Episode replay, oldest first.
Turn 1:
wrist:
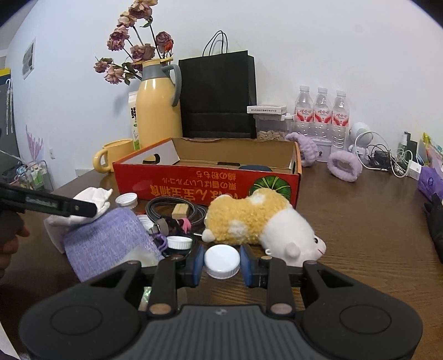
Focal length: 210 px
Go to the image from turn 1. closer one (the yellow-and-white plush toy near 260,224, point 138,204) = The yellow-and-white plush toy near 260,224
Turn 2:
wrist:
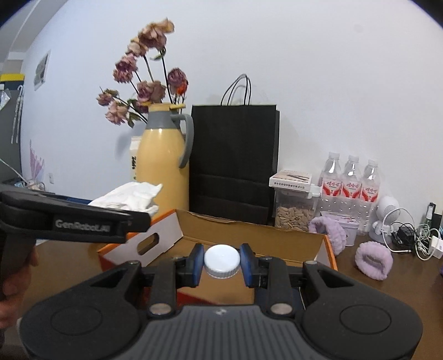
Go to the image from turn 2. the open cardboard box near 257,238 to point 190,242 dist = 15 cm
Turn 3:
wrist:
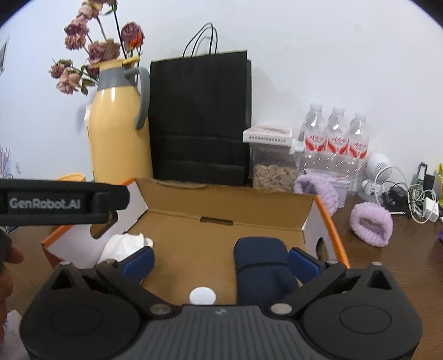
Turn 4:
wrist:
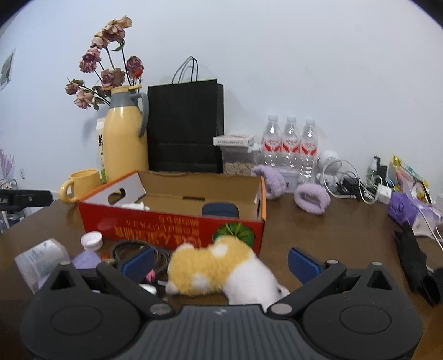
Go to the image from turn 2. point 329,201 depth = 51 cm
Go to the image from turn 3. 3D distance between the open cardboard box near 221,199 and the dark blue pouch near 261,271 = 16 cm
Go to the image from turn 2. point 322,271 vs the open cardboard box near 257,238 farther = The open cardboard box near 257,238
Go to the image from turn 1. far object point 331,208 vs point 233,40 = Point 233,40
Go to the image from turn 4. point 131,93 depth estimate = 48 cm
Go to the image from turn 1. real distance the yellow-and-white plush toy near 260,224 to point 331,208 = 17 cm
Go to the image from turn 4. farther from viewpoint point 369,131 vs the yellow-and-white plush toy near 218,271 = Point 369,131
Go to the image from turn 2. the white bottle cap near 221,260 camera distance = 11 cm
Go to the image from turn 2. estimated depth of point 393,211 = 42 cm
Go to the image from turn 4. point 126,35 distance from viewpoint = 59 cm
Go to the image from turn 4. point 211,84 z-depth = 52 cm
